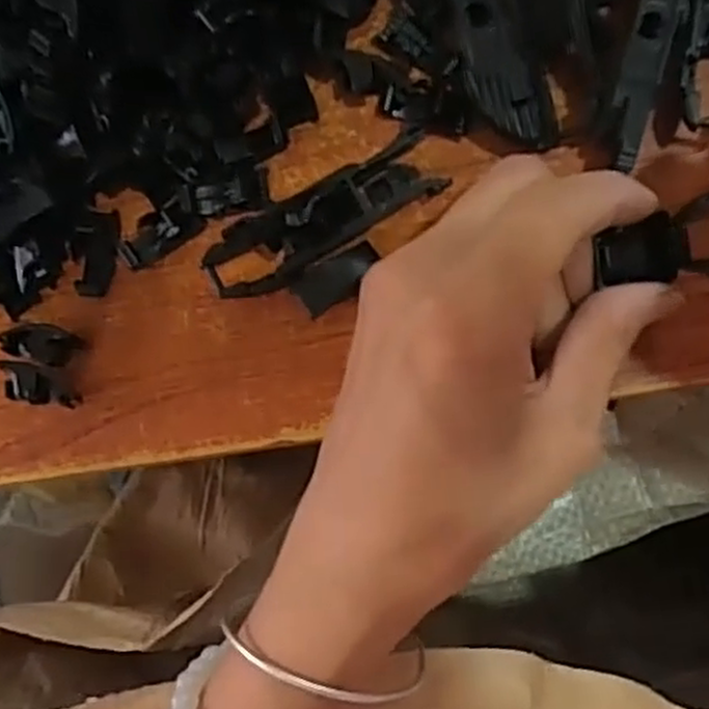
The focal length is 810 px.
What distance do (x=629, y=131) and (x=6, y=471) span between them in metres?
0.212

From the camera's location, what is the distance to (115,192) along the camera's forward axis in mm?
256

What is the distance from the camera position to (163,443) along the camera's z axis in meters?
0.255

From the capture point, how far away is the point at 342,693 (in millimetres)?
205

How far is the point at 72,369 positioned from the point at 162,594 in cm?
13.0

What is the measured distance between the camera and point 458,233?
0.183 metres

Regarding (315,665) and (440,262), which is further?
(315,665)

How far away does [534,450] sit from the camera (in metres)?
0.184

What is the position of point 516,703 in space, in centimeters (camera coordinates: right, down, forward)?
(5.2, 11.2, 25.7)

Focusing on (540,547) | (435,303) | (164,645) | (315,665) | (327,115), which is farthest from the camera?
(540,547)

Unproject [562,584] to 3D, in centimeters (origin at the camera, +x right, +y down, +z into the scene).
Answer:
(12.6, 14.0, 48.8)

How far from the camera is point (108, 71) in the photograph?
0.227 m

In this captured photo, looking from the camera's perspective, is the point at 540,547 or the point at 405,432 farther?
the point at 540,547

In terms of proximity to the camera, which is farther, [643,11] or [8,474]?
[8,474]

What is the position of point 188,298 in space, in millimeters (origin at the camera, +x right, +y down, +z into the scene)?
(-51, -17, 254)

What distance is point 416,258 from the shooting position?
181 mm

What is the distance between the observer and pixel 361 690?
0.207 metres

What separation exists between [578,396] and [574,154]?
7.6cm

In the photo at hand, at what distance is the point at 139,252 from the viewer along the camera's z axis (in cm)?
24.7

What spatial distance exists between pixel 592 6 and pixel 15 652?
28.9cm

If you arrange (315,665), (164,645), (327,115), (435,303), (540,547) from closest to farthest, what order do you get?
(435,303)
(315,665)
(327,115)
(164,645)
(540,547)

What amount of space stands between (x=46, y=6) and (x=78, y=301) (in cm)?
8.6

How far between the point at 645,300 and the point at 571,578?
327 millimetres
